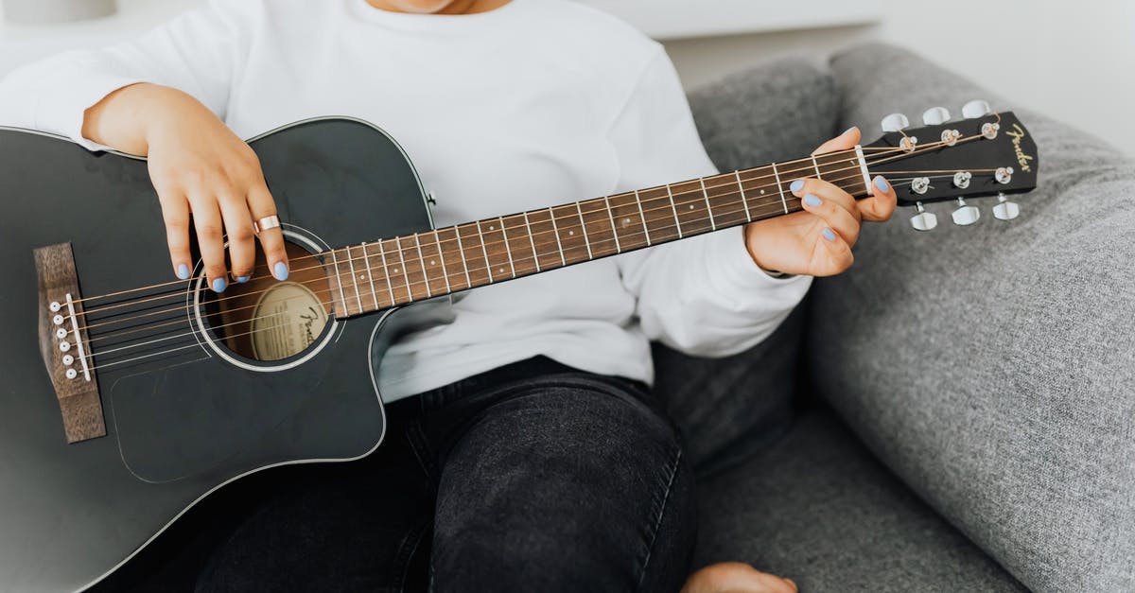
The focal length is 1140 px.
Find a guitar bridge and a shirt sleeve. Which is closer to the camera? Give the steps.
Guitar bridge: pixel (68, 343), depth: about 85.9 cm
Shirt sleeve: pixel (691, 267), depth: about 98.9 cm
Comparison: 85.9 < 98.9
Answer: guitar bridge
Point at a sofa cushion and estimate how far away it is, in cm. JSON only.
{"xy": [771, 365], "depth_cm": 117.3}
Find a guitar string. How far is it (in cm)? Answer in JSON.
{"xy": [789, 163], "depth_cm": 88.0}
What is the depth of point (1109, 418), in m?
0.838
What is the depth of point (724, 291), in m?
0.959
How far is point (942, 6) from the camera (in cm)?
141.1
